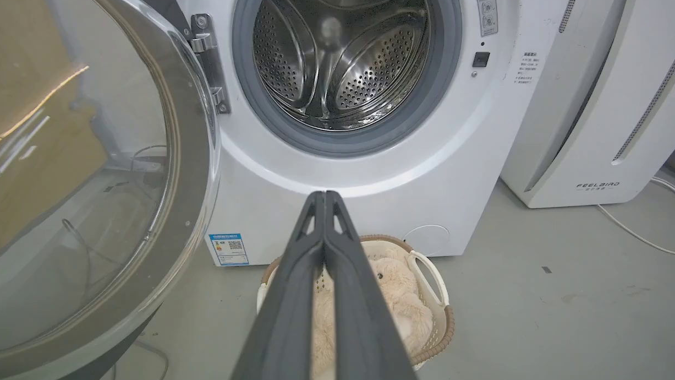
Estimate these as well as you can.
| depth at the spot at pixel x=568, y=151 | 70.2cm |
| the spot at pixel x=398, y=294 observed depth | 44.7cm |
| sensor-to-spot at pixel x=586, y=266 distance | 68.4cm |
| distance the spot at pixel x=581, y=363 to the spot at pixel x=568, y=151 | 50.1cm |
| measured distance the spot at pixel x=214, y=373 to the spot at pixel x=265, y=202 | 33.4cm |
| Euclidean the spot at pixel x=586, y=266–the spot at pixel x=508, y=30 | 65.9cm |
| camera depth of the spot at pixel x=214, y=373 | 49.5cm |
